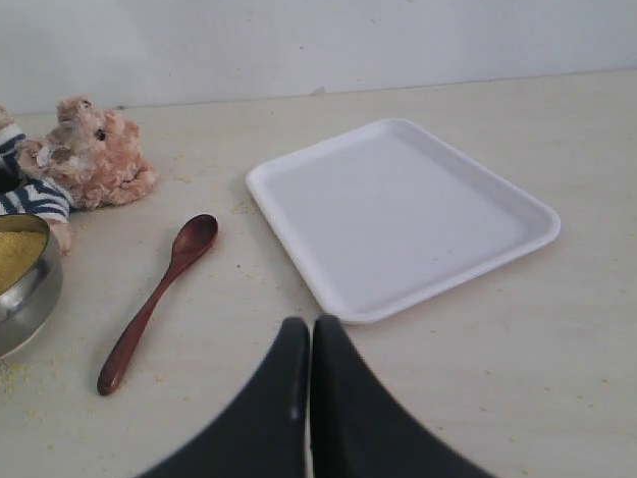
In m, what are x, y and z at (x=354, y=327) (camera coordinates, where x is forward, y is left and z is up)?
(0.355, -0.025, -0.062)

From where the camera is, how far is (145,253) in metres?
0.47

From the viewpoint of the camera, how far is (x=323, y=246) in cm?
42.7

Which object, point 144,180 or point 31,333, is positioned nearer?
point 31,333

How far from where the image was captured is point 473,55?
608 millimetres

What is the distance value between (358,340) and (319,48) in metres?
0.44

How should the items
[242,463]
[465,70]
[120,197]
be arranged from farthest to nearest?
[465,70], [120,197], [242,463]

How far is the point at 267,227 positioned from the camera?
0.47 metres

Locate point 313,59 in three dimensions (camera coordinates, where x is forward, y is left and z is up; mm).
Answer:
(656, 7, 237)

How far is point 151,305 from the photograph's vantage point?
394 millimetres

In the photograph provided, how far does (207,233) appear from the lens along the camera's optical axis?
455 millimetres

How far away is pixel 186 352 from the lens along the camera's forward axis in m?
0.36

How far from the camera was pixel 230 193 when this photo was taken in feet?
1.73

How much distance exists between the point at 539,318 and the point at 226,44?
0.53 m

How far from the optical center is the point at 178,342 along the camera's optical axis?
0.37 meters

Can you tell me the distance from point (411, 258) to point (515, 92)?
313 mm

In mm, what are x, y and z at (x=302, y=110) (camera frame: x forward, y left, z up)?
(661, 22, 171)

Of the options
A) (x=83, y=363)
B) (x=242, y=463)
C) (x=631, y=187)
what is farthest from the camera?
(x=631, y=187)

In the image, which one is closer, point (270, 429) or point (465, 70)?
point (270, 429)

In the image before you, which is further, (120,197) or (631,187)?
(120,197)

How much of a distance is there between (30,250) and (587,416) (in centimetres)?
41.8

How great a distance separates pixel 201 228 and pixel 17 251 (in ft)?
0.49

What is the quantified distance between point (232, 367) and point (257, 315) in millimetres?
47
